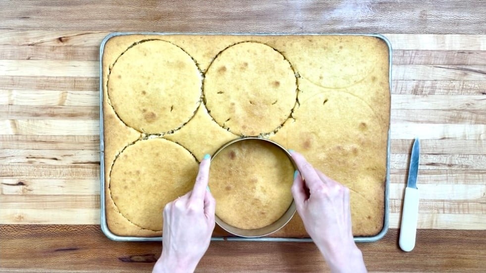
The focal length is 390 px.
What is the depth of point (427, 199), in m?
0.648
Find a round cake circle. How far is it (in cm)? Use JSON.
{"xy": [154, 87], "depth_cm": 61.1}
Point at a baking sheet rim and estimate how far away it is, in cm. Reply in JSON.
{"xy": [256, 240], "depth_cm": 63.9}
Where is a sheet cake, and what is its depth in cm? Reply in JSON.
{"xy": [237, 106], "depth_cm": 60.9}
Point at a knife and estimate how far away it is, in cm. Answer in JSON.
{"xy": [410, 203], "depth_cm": 63.7}
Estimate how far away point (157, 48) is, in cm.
61.5
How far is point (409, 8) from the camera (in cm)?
64.4
